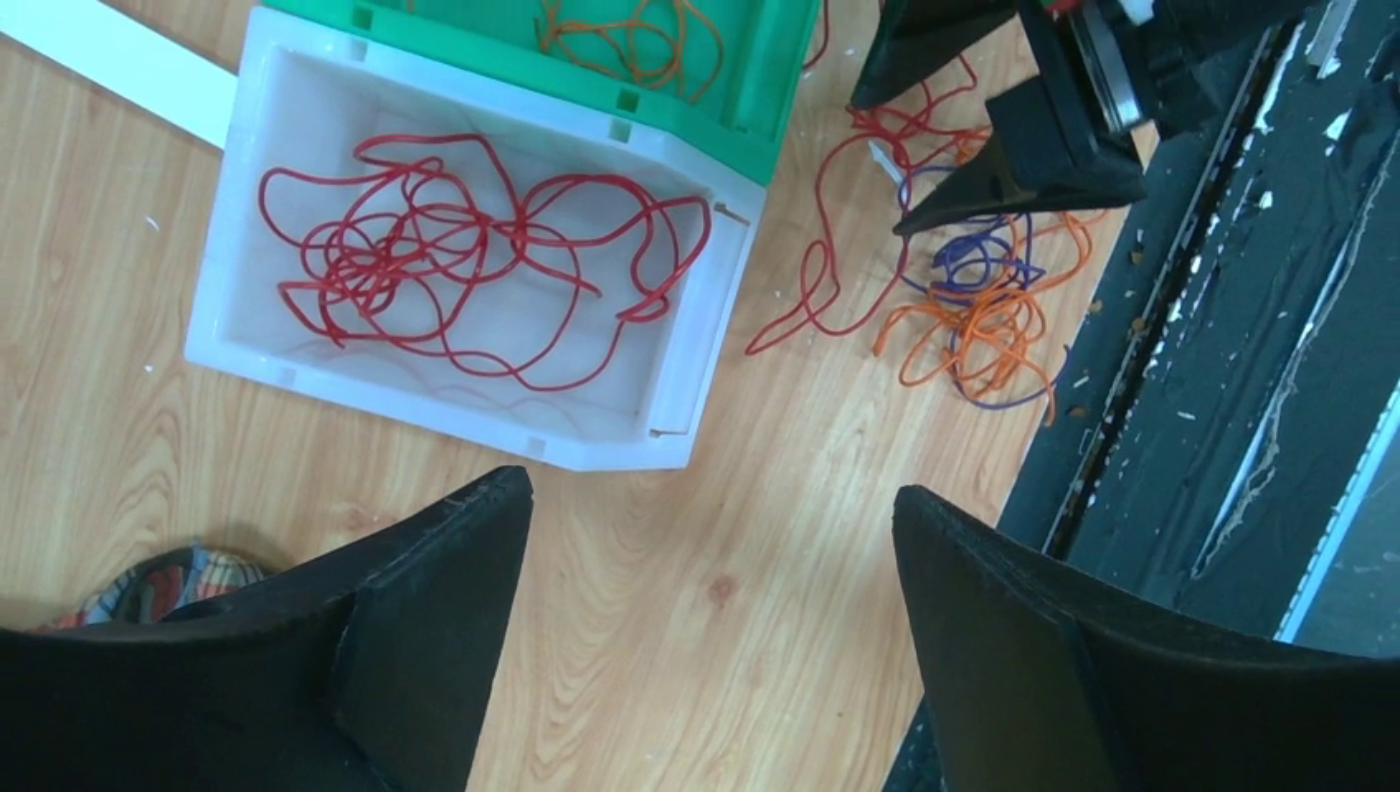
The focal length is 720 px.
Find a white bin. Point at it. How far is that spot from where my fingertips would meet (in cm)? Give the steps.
Where the fingertips would meet: pixel (709, 492), depth ≈ 14.9 cm
White bin: pixel (332, 89), depth ≈ 25.3 cm
Forward = object depth - fingertip depth = 25.3 - 14.9 = 10.4 cm
Right of the fingertips ≈ -13.5 cm
Down from the fingertips ≈ -13.1 cm
Total distance = sqrt(forward^2 + right^2 + down^2) = sqrt(10.4^2 + (-13.5)^2 + (-13.1)^2) = 21.5 cm
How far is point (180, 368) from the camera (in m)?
0.32
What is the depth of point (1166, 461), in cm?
34.3
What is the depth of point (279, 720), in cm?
6.5
